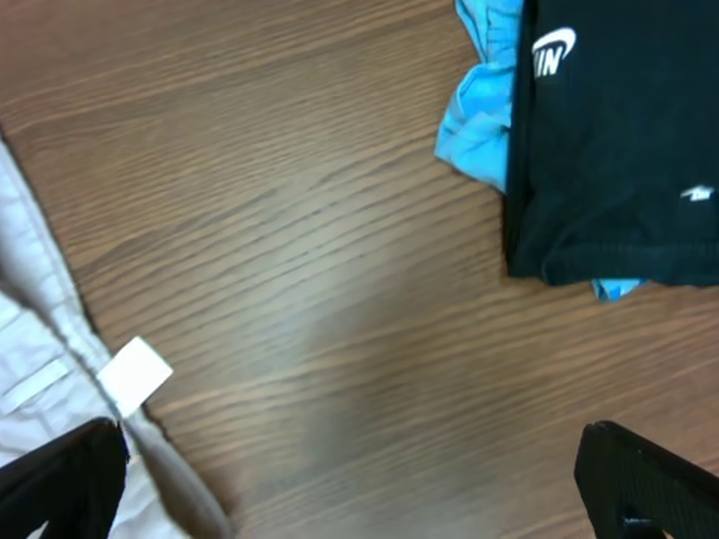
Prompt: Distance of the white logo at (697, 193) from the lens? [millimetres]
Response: 273 mm

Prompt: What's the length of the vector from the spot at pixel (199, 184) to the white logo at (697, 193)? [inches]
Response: 12.3 in

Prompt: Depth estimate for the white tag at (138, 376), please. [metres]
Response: 0.335 m

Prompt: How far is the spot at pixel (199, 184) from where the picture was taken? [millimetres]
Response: 343 mm

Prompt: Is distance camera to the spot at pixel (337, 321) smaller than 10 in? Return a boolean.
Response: false

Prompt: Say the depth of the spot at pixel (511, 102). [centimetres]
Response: 31.4 cm

